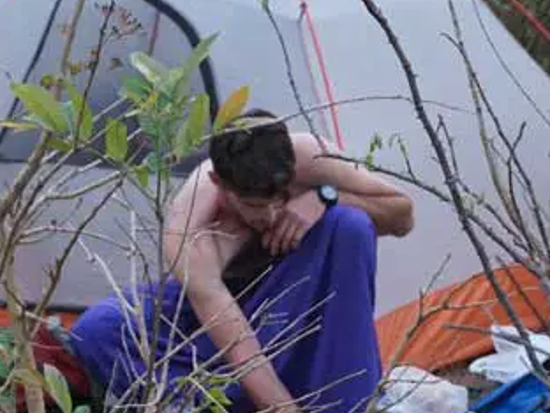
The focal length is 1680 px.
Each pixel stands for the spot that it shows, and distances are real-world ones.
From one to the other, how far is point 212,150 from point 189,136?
1857 millimetres

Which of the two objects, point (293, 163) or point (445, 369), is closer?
point (293, 163)

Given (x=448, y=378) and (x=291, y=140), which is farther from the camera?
(x=448, y=378)

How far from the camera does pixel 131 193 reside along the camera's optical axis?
4166 millimetres

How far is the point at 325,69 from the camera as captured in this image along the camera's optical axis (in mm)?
4254

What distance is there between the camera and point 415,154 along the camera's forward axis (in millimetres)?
4271

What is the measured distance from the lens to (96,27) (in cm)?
440

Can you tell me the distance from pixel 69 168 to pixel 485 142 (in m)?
2.56

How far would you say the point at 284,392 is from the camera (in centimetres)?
353

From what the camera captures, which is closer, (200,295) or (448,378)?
(200,295)

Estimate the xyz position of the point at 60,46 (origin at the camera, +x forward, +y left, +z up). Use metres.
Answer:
(4.44, 0.57, 0.42)

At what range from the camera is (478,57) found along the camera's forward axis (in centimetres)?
467

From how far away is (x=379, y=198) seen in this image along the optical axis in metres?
3.76

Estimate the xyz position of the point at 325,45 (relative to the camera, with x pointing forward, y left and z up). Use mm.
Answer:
(4314, -129, 416)

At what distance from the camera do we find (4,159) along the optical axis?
4.39m

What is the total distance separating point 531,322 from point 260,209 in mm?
1334

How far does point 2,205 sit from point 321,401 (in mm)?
1871

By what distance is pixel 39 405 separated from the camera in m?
1.95

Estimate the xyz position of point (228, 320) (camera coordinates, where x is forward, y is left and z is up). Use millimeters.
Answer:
(3360, 93, -226)

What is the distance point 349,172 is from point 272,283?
305 mm

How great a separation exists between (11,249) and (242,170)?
1.65 metres
